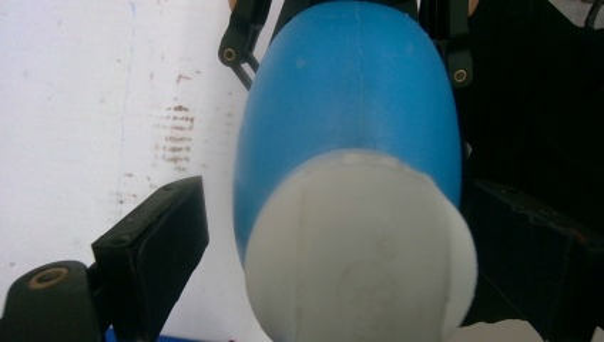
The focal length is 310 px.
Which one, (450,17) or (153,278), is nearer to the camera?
(153,278)

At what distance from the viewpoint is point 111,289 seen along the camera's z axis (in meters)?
0.064

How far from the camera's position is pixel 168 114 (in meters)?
0.340

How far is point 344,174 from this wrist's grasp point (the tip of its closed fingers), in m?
0.050

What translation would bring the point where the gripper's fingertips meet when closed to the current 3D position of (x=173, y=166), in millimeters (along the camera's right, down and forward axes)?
(-153, -12, 232)

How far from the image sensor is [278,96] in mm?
85

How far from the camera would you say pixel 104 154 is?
1.129 feet

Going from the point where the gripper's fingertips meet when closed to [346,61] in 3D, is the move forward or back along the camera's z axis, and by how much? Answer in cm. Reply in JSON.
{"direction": "back", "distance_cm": 2.8}

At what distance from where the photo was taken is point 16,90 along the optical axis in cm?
34.1

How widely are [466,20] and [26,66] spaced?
433 millimetres

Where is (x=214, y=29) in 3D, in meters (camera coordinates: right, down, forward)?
(-0.094, -0.154, 0.334)

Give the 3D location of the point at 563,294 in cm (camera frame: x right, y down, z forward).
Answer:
(5.4, 2.5, 6.3)

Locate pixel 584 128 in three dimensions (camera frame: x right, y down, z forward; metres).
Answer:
(0.324, -0.048, 0.349)

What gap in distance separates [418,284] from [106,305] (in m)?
0.064

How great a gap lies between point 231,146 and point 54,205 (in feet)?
0.707

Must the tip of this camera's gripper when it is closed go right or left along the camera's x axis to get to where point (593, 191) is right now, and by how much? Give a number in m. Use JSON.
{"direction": "right", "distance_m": 0.311}

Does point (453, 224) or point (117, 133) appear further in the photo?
point (117, 133)

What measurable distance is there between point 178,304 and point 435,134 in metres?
0.365

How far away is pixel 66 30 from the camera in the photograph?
1.102 ft

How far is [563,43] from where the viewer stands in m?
0.397

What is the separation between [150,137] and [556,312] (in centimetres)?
36.1

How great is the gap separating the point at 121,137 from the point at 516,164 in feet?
1.589

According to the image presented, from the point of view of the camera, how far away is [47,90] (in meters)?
0.340

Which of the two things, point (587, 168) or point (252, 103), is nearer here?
point (252, 103)

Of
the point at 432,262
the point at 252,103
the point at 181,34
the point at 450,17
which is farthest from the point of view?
the point at 181,34

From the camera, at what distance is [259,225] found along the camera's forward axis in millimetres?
64

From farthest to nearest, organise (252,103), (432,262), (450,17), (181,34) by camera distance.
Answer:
(181,34) → (450,17) → (252,103) → (432,262)
